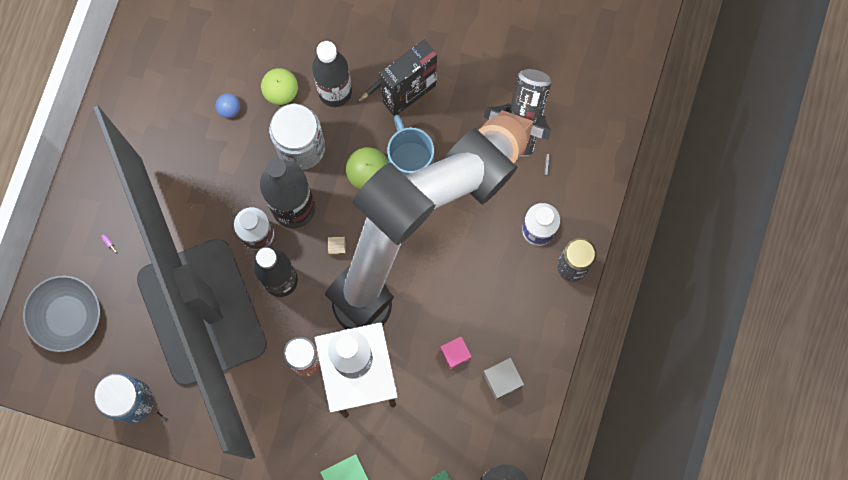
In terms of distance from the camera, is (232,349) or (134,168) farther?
(232,349)

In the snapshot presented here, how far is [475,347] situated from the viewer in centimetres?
245.2

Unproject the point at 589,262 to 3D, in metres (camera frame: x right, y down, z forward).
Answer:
(0.270, 0.037, 2.343)

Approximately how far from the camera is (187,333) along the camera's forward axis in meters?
2.086

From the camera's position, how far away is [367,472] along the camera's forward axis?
2.414 m

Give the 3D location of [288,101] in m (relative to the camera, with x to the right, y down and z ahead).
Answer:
(-0.236, -0.241, 2.498)

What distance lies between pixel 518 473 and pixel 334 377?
325 millimetres

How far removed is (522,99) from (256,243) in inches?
20.46

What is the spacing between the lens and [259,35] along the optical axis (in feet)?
8.370

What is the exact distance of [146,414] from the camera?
241.3cm

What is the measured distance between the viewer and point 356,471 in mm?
2405

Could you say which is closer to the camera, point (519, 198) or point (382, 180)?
point (382, 180)

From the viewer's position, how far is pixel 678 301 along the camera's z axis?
2648 millimetres

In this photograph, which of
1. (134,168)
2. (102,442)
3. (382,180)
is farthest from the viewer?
(102,442)

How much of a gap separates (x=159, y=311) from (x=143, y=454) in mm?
990

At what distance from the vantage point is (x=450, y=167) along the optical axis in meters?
2.018

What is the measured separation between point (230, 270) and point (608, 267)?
1.231m
